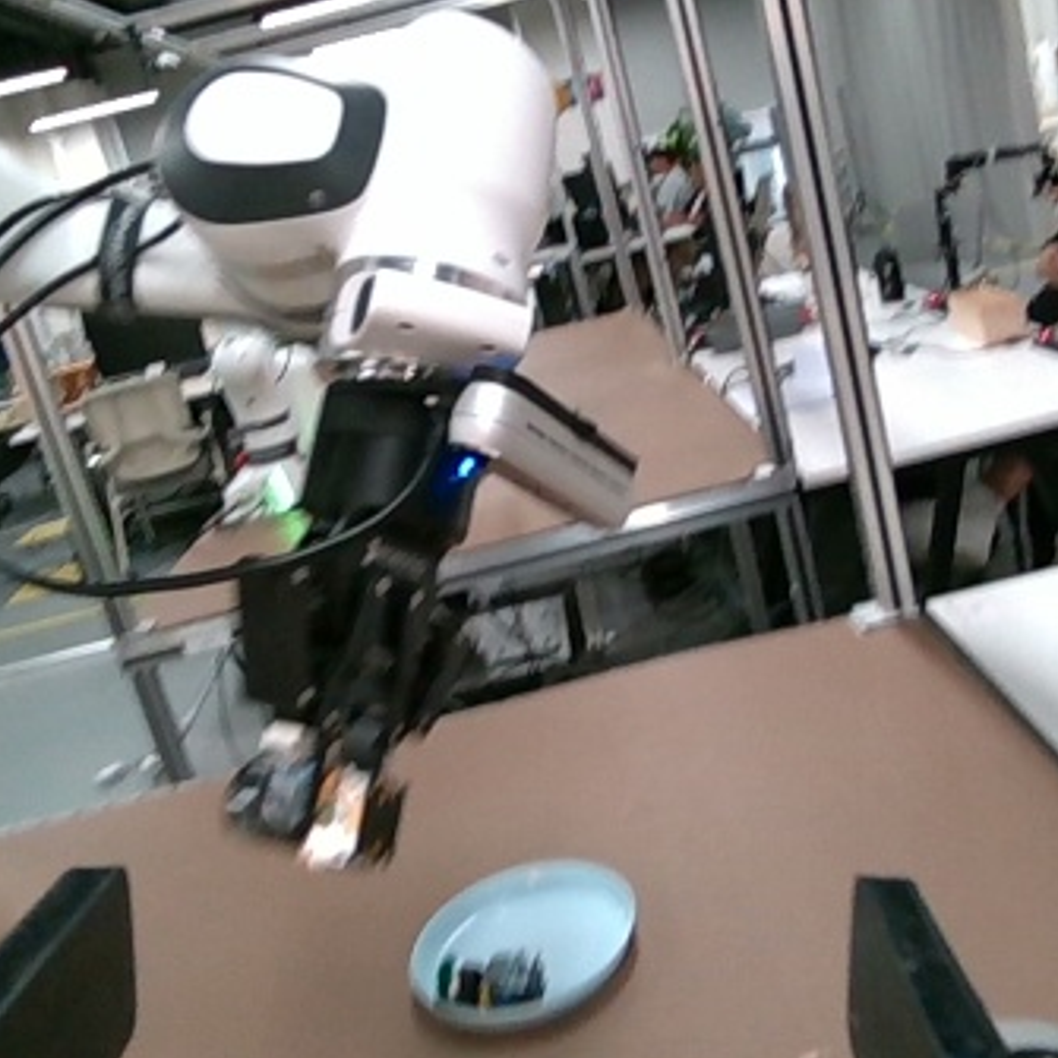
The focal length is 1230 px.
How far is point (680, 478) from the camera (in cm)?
221.4
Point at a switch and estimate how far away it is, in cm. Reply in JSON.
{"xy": [326, 800], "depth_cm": 51.2}
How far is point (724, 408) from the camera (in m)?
2.611
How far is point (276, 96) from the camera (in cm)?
56.4
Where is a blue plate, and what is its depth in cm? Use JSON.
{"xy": [563, 917], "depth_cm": 99.7}
